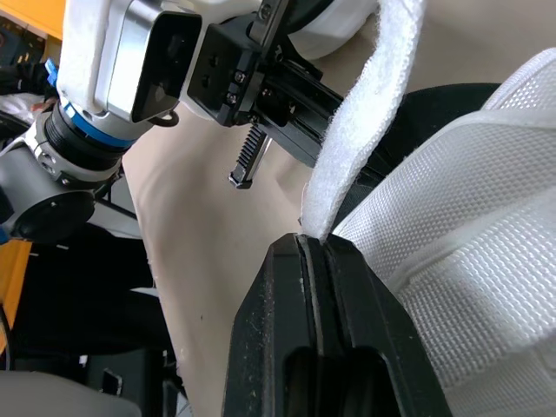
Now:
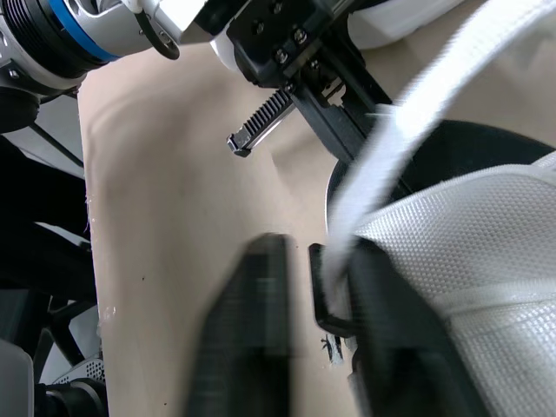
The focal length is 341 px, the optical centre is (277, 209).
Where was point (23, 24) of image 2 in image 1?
[60, 143]
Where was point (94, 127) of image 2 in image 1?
[141, 199]
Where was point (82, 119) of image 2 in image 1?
[133, 195]
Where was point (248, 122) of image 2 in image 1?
[240, 157]
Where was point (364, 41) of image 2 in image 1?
[319, 50]
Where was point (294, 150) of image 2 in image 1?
[292, 168]
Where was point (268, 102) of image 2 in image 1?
[249, 136]
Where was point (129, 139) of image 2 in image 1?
[167, 201]
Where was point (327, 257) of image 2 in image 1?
moved
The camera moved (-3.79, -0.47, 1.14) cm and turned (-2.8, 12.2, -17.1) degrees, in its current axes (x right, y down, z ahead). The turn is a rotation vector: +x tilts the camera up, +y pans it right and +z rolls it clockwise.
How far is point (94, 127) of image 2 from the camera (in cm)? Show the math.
In image 1: (141, 199)
Lens distortion: small
Corrected for the turn = (141, 199) rotated by (2.8, -12.2, 17.1) degrees = (61, 124)
Disparity in x = 61 - 94 = -33 px
Pixels from centre = 61 - 277 = -216 px
Depth = (focal length × move right - pixels from centre × move ahead) / disparity = (341 × (-3.79) - (-216) × 1.14) / (-33) = (-1292.39 - (-246.24)) / (-33) = -1046.15 / (-33) = 31.7 cm
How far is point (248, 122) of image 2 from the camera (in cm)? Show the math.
In image 1: (240, 157)
Lens distortion: small
Corrected for the turn = (240, 157) rotated by (2.8, -12.2, 17.1) degrees = (185, 117)
Disparity in x = 185 - 248 = -63 px
Pixels from centre = 185 - 277 = -92 px
Depth = (focal length × move right - pixels from centre × move ahead) / disparity = (341 × (-3.79) - (-92) × 1.14) / (-63) = (-1292.39 - (-104.88)) / (-63) = -1187.51 / (-63) = 18.8 cm
